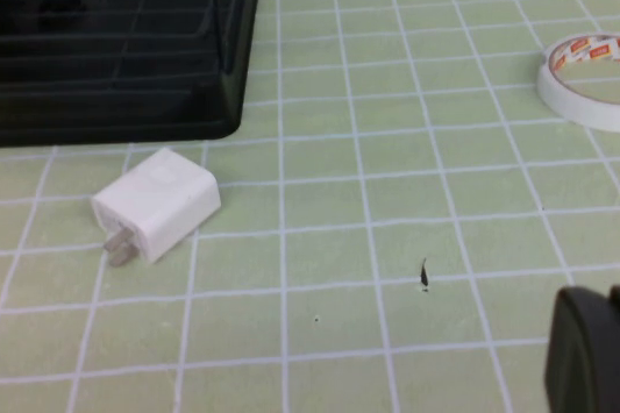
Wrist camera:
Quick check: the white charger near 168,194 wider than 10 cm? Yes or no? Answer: No
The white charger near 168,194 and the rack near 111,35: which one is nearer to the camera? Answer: The white charger
